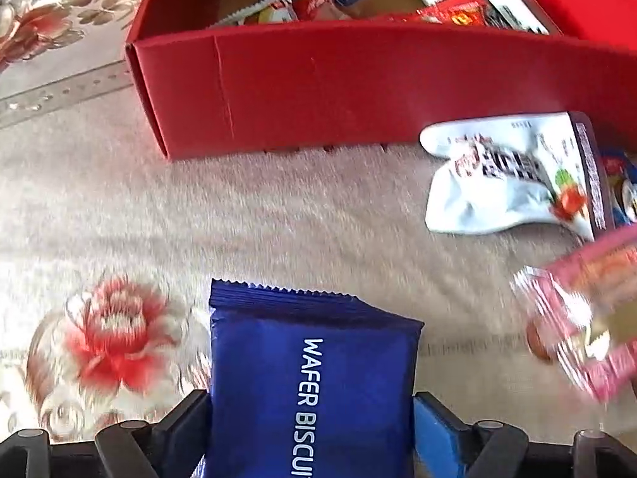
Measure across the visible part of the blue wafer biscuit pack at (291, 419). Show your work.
True size ~ 6.0 cm
Opposite edges: (212, 412), (412, 432)
Size in the image = sqrt((412 - 212)**2 + (432 - 412)**2) = 201 px
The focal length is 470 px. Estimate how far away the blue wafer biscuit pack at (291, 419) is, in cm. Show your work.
Depth = focal length * true size / size in the image = 470 * 6.0 / 201 = 14.0 cm
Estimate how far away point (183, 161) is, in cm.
20.9
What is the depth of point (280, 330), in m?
0.146
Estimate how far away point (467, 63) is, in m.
0.170
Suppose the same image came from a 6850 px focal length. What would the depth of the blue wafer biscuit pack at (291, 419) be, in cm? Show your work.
Depth = focal length * true size / size in the image = 6850 * 6.0 / 201 = 204.5 cm
